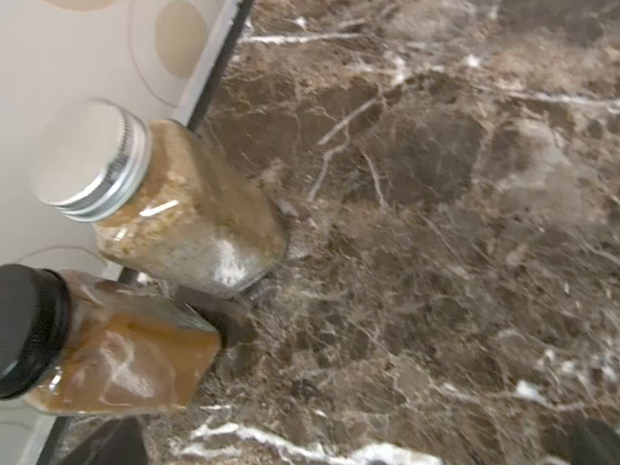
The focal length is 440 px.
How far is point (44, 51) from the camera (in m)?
0.273
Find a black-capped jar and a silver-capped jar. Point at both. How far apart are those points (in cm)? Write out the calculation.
Black-capped jar: pixel (95, 342), depth: about 17.1 cm
Silver-capped jar: pixel (171, 198), depth: about 17.4 cm
Difference across the image: about 5.9 cm
Depth difference = 17.4 - 17.1 = 0.3 cm
Distance = sqrt(difference across the image^2 + depth difference^2) = sqrt(5.9^2 + 0.3^2) = 5.9 cm
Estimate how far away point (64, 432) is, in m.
0.278
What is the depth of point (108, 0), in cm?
30.5
